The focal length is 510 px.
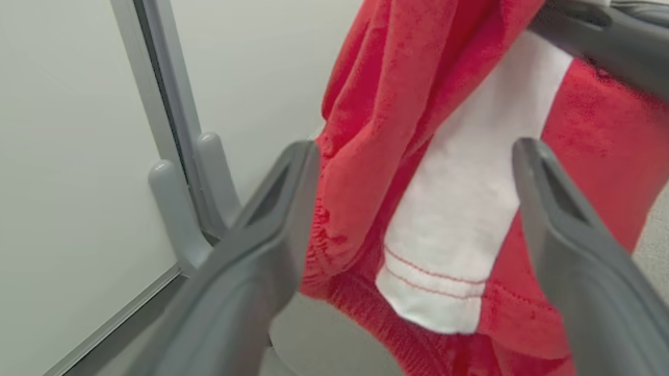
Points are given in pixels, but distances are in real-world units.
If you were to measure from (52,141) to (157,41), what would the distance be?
0.168 meters

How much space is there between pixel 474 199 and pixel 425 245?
0.021 meters

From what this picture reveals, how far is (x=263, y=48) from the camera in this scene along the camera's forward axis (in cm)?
80.9

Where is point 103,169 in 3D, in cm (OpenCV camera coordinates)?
(-27.2, -2.5, 66.6)

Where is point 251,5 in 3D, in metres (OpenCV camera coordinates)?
(-0.123, -0.270, 0.760)

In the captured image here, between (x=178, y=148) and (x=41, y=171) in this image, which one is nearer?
(x=41, y=171)

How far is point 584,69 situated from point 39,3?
1.889ft

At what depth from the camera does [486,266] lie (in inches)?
6.03

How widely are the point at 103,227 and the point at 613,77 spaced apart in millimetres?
670

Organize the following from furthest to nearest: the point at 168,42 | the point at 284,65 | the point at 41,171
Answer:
the point at 284,65
the point at 168,42
the point at 41,171

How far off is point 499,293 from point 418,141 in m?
0.052

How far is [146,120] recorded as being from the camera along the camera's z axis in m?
0.692

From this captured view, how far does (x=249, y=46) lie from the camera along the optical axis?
784 millimetres

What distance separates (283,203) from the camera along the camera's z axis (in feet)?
0.313

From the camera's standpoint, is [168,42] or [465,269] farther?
[168,42]

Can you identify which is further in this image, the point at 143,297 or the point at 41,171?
the point at 143,297

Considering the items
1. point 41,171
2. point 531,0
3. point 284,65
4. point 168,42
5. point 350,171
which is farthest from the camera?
point 284,65

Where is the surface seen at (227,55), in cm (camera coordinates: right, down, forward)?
(-15.4, -19.3, 76.1)

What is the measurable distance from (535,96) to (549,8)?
26mm

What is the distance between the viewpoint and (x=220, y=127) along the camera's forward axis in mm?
799

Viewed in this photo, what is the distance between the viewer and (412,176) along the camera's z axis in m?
0.158

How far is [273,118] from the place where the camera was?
0.879 meters

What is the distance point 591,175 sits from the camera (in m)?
0.137
